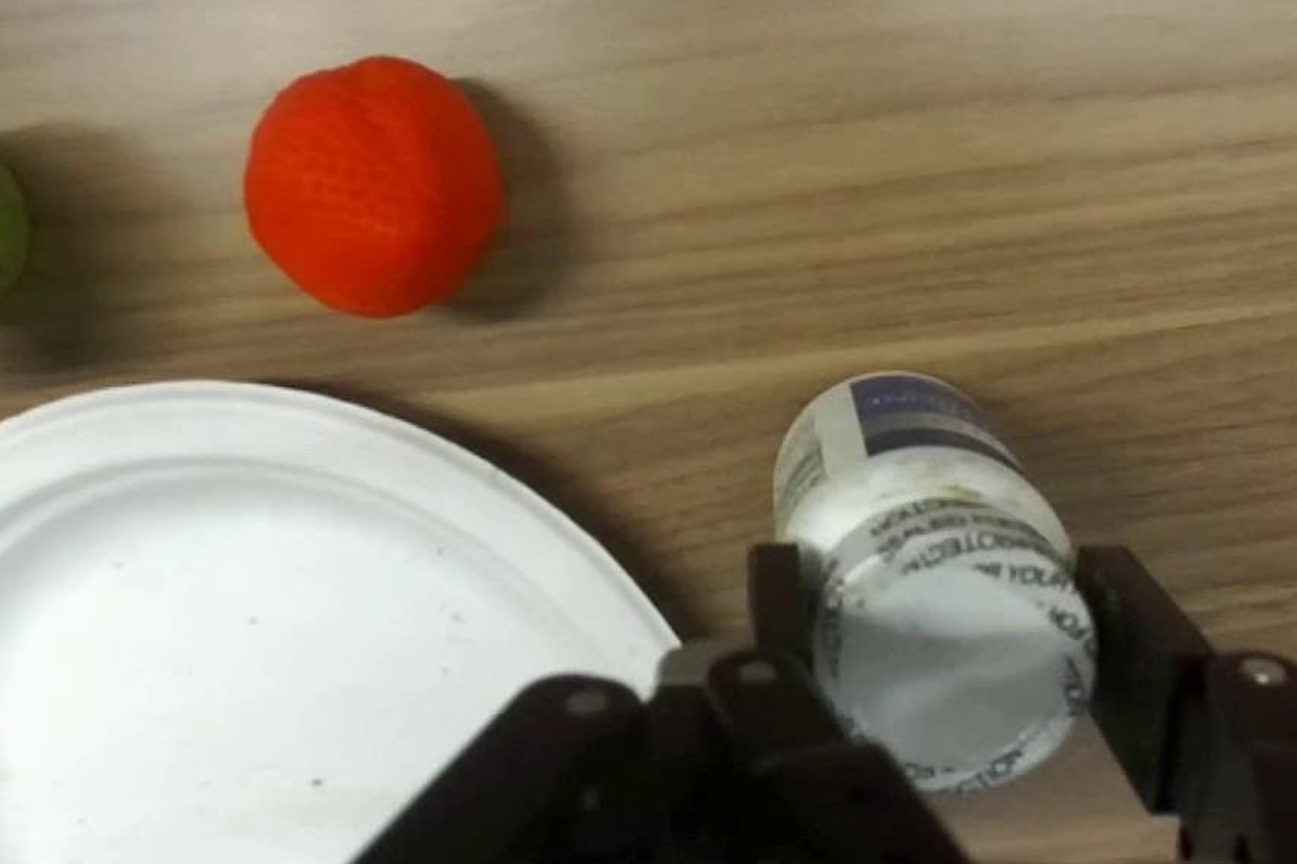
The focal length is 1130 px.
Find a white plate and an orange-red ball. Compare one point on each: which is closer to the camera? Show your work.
White plate: pixel (212, 640), depth ≈ 26.1 cm
Orange-red ball: pixel (373, 187), depth ≈ 18.4 cm
Comparison: 18.4 < 26.1
Answer: orange-red ball
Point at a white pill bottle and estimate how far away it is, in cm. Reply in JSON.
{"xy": [910, 464], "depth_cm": 17.1}
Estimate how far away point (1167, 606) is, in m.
0.145
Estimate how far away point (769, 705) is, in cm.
11.9
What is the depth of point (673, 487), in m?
0.241
